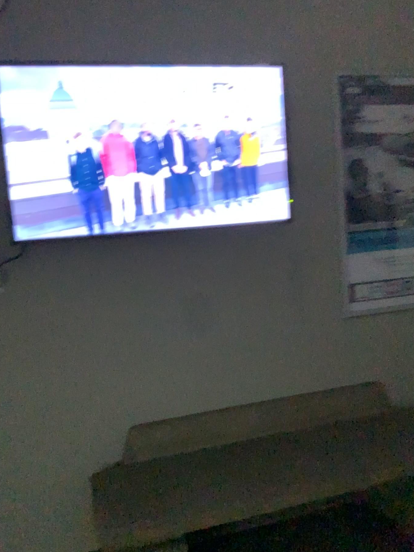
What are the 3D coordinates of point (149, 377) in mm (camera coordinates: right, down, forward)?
(-264, 470, 2269)

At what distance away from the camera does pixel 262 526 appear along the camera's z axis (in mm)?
2351

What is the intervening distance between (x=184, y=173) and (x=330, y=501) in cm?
178

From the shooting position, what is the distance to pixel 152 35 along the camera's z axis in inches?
84.6

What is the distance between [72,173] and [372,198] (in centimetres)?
149

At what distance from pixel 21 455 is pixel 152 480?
0.60 metres

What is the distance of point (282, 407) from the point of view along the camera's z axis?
95.2 inches

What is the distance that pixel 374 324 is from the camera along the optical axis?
2.56m

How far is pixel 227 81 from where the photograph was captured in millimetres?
2191

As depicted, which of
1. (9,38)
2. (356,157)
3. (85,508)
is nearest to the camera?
(9,38)

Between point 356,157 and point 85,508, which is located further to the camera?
point 356,157

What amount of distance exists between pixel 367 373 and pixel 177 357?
1.03 metres

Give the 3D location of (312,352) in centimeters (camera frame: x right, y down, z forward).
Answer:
(54, 39, 249)

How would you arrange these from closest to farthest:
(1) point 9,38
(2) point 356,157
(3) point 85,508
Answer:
(1) point 9,38
(3) point 85,508
(2) point 356,157

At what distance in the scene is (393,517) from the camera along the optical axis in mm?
2312

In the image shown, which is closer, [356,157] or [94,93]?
[94,93]

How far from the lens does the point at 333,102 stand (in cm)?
243

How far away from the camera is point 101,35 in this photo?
2090mm

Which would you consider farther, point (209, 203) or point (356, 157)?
point (356, 157)

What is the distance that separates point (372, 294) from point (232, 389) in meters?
0.88

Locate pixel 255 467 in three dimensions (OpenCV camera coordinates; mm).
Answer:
(203, 802, 2063)

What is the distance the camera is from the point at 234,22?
2273 millimetres

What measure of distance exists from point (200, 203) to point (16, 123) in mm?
835
